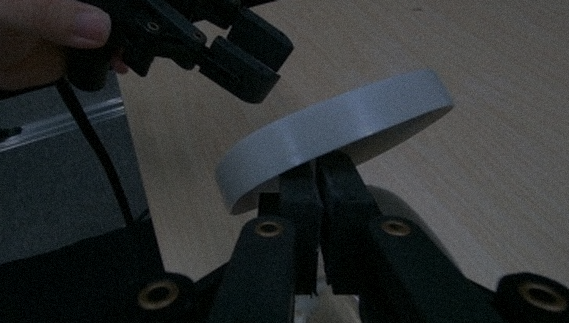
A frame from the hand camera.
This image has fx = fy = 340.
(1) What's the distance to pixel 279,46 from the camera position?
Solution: Around 209 millimeters
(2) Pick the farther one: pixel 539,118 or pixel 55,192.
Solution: Pixel 55,192
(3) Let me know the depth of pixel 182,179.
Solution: Around 286 millimeters
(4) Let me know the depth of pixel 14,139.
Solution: Around 1150 millimeters
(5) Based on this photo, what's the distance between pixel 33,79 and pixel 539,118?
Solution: Around 405 millimeters
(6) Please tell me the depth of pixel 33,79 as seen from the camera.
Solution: Around 203 millimeters
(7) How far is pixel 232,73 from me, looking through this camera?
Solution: Around 179 millimeters
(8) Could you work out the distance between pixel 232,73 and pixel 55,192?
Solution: Around 1076 millimeters
